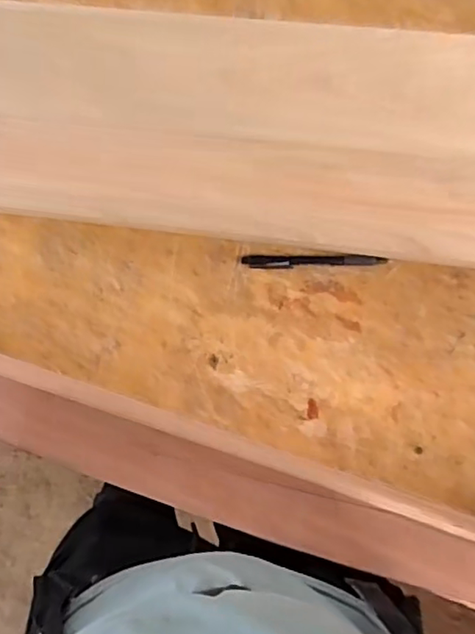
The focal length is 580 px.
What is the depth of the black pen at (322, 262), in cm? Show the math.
Opposite edges: (239, 262), (387, 263)
Actual size parallel to the image plane ~ 13.9 cm
Size in the image = sqrt((387 - 239)**2 + (263 - 262)**2) = 148 px
Distance = focal length * actual size / size in the image = 580 * 13.9 / 148 = 54.5 cm
